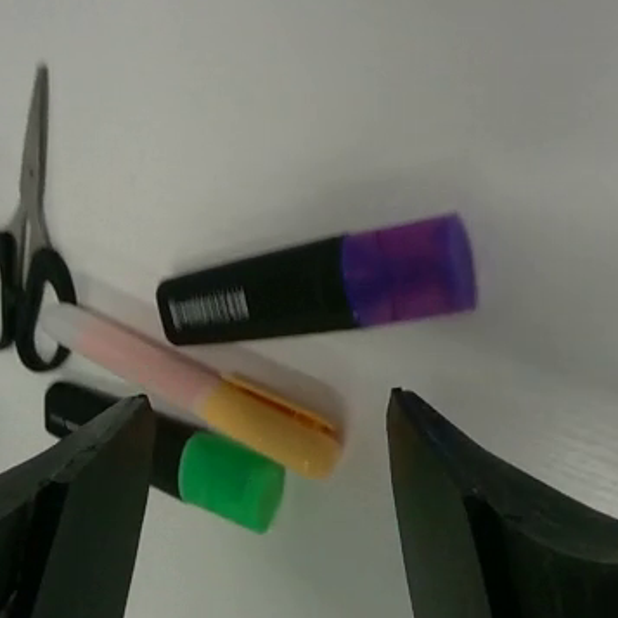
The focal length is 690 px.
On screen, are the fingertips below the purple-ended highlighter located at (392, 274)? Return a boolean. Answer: True.
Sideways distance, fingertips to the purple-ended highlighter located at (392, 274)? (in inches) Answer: Roughly 1.2in right.
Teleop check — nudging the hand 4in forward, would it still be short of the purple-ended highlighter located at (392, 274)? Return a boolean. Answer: false
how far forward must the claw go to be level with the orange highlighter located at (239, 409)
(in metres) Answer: 0.035m ahead.
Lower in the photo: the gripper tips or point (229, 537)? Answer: In the photo, point (229, 537) appears lower than the gripper tips.
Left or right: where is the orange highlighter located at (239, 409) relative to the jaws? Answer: Left.
